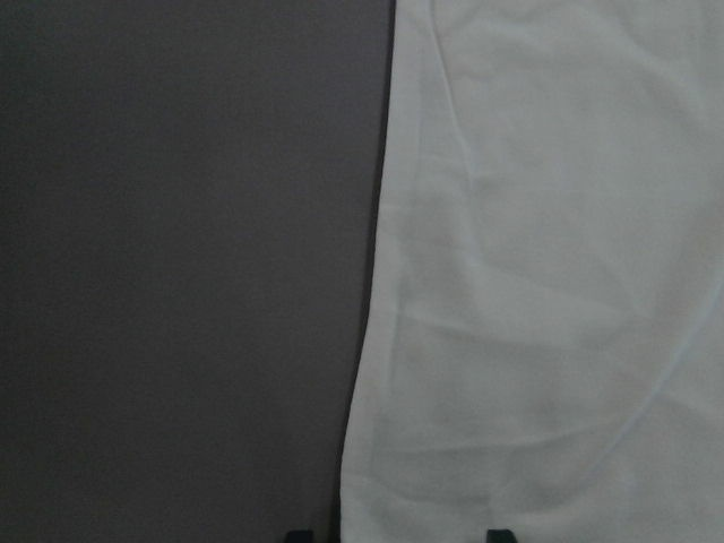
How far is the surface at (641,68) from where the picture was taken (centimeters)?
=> It's about 17.0 cm away.
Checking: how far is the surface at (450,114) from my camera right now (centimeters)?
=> It's roughly 16.5 cm from the lens.
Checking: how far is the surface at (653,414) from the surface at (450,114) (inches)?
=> ~4.5 in
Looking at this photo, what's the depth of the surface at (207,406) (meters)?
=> Roughly 0.155 m.
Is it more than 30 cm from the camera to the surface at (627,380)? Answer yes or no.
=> No.
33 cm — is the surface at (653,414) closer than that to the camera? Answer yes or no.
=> Yes.
